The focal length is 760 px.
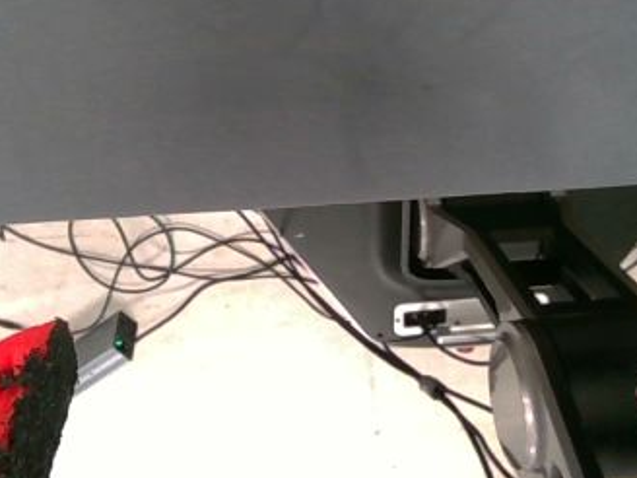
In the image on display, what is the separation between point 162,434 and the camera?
1683 mm

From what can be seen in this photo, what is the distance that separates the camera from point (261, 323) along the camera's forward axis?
151.1cm

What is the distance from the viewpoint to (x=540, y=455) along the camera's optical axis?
541mm

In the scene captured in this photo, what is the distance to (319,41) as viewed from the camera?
0.716 ft

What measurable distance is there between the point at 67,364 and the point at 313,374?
5.036 feet

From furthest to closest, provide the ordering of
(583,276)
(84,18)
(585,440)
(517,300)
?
(583,276) > (517,300) > (585,440) > (84,18)

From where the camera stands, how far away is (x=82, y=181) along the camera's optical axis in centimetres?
23.9

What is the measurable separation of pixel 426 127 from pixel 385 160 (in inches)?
0.67

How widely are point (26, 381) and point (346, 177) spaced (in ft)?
0.57

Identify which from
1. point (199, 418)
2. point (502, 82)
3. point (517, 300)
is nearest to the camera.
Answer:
point (502, 82)

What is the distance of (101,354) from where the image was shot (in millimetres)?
1390

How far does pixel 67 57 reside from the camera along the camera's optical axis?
213 millimetres

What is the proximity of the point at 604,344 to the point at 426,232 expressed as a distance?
0.37 meters

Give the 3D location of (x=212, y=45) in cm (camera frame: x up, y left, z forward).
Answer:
(5.6, 3.1, 21.6)

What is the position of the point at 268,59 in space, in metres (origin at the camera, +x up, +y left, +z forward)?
(0.053, 0.015, 0.220)

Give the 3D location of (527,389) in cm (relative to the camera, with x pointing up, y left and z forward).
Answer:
(-10.4, -14.6, 54.3)

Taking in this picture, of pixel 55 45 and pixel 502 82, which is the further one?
pixel 502 82

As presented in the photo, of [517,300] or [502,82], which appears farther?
[517,300]

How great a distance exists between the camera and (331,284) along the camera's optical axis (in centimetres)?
102.1

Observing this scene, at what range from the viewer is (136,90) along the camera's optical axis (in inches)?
8.72

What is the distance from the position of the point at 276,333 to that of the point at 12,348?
1454 mm

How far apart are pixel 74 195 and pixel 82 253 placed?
1.18 metres
